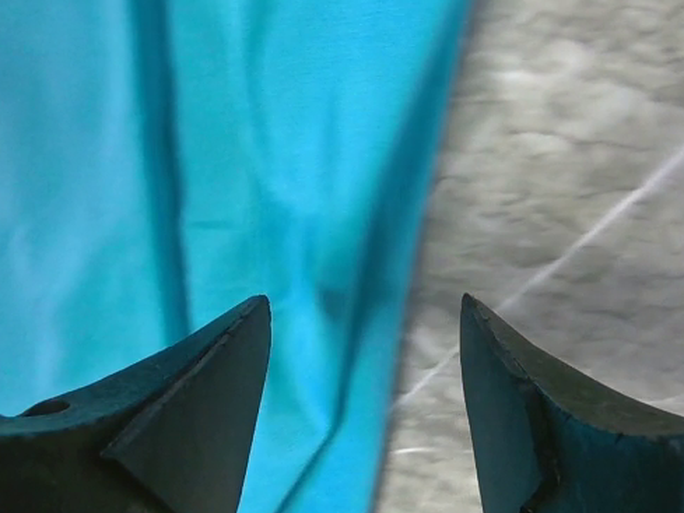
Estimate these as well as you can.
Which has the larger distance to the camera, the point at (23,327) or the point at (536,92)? The point at (23,327)
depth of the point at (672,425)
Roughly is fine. About 6 centimetres
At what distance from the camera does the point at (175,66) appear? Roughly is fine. About 18 centimetres
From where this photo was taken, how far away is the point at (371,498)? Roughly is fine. About 22 centimetres
